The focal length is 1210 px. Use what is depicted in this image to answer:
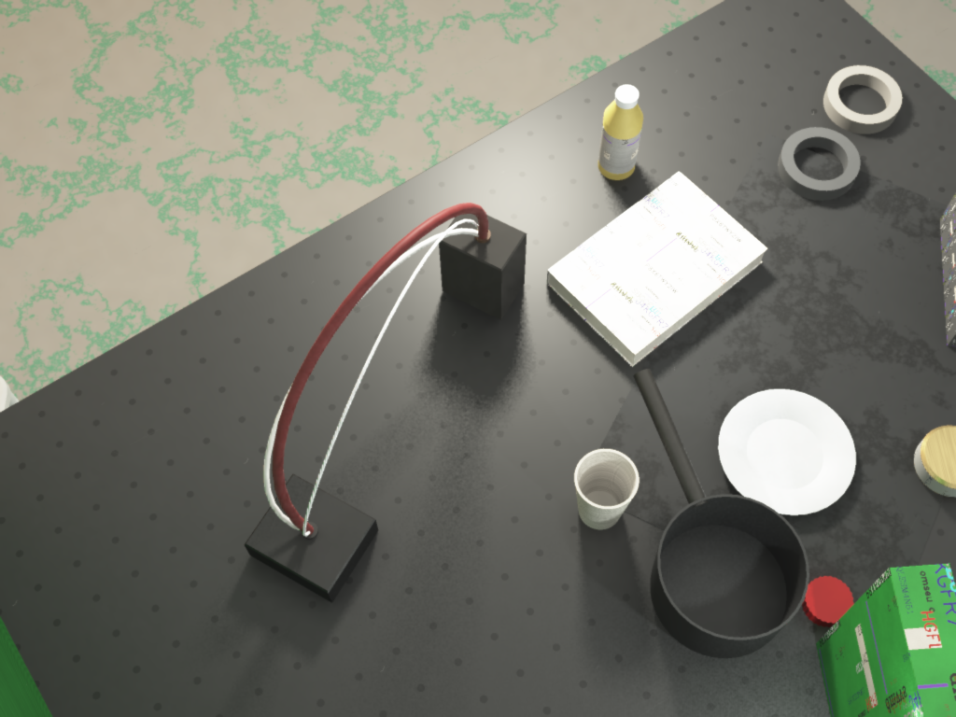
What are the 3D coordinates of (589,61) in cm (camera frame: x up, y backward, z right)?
(74.0, -300.4, 27.8)

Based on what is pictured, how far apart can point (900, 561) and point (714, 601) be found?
0.769ft

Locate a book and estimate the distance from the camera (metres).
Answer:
(655, 267), 1.609 metres

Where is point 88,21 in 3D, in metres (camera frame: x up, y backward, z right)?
(0.859, -3.080, -0.995)

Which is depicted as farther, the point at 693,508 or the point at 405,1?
the point at 405,1

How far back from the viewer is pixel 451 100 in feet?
9.685

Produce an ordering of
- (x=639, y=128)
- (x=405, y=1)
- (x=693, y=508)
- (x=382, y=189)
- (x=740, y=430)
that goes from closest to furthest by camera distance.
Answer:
1. (x=693, y=508)
2. (x=740, y=430)
3. (x=639, y=128)
4. (x=382, y=189)
5. (x=405, y=1)

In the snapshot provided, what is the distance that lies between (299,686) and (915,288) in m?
0.957

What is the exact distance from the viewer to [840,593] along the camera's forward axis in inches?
55.87

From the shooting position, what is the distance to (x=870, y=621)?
1215mm

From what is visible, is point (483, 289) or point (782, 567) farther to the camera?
point (483, 289)

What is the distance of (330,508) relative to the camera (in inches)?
57.06

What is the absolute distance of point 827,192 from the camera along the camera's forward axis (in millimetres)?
1681

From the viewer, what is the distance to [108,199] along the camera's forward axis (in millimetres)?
2828

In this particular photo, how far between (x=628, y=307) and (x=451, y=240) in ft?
0.828

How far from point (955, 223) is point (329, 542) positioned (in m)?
0.923

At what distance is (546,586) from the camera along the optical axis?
4.749 feet

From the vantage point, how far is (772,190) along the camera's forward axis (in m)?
1.706
